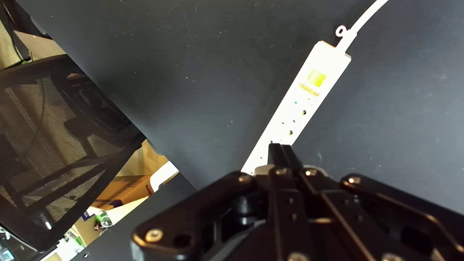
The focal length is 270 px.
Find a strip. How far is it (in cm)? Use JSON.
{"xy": [281, 121], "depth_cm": 43.4}
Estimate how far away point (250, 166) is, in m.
0.517
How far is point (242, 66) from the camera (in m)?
0.455
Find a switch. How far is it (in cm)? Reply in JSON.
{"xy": [317, 78], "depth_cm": 37.3}
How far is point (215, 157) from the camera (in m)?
0.571
